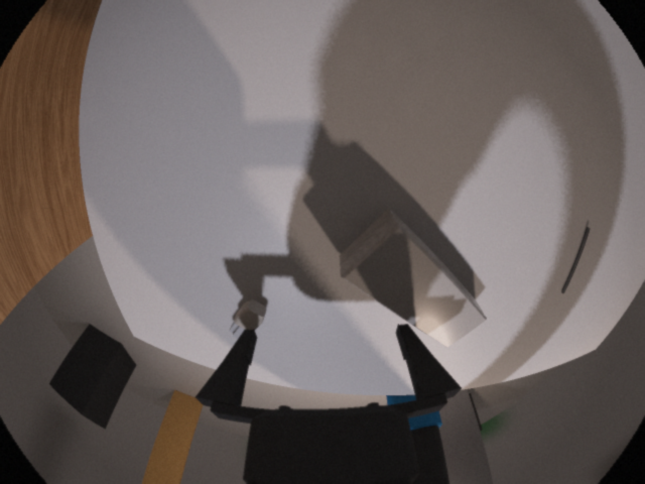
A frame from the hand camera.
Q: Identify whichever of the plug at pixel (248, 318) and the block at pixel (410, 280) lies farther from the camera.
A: The plug
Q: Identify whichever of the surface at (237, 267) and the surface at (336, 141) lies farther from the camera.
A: The surface at (237, 267)
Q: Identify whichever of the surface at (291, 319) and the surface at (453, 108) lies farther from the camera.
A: The surface at (291, 319)
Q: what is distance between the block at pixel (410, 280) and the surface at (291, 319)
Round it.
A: 3 inches
